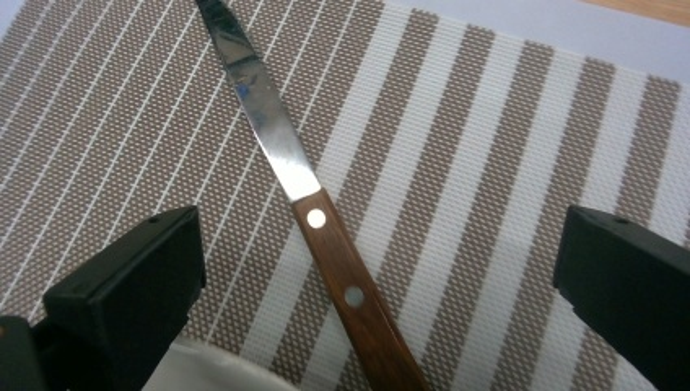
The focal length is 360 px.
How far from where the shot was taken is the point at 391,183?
12.7cm

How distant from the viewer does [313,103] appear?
136 millimetres

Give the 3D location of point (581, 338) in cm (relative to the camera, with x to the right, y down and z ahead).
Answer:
(7.6, 4.6, 11.2)

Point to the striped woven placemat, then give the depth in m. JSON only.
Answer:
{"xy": [490, 163], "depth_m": 0.126}

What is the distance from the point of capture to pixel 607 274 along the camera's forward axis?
74 millimetres

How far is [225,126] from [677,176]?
0.163 m

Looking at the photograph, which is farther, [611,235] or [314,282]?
[314,282]

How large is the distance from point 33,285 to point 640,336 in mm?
180

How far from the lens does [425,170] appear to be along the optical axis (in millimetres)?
127

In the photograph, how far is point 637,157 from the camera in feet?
0.403

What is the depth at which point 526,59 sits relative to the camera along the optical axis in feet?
0.439

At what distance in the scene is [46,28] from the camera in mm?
154

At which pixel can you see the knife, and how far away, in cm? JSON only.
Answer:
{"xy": [300, 186], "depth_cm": 12.5}

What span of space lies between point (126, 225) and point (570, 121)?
0.167 m

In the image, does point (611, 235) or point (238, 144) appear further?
point (238, 144)

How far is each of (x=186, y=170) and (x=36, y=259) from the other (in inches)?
2.51

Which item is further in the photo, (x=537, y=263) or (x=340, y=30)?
(x=340, y=30)

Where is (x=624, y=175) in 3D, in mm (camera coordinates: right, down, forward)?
(97, -7, 122)

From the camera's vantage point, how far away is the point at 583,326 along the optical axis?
11.2 cm
